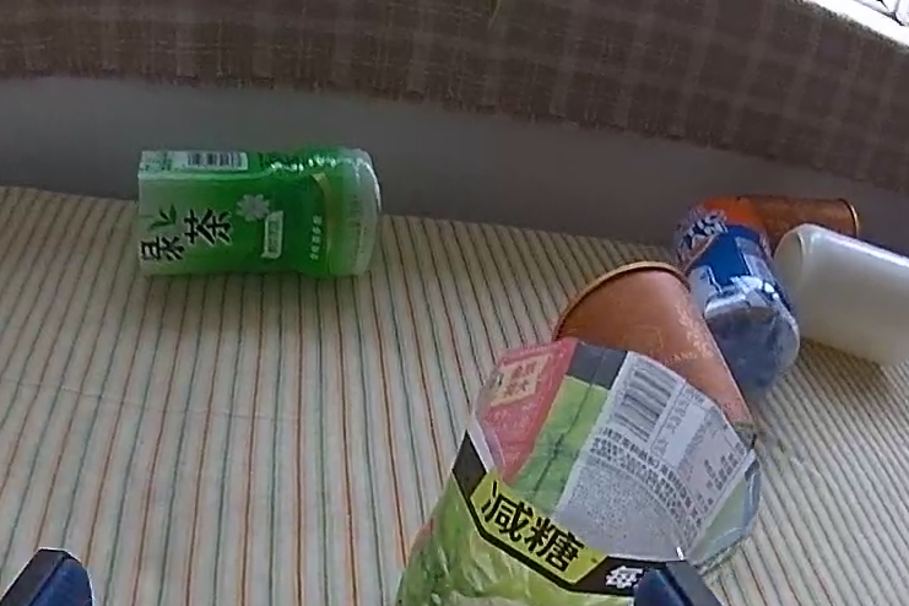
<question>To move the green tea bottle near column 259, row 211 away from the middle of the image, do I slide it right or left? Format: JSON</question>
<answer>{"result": "left"}</answer>
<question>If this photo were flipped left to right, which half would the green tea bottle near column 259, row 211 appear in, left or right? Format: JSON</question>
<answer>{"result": "right"}</answer>
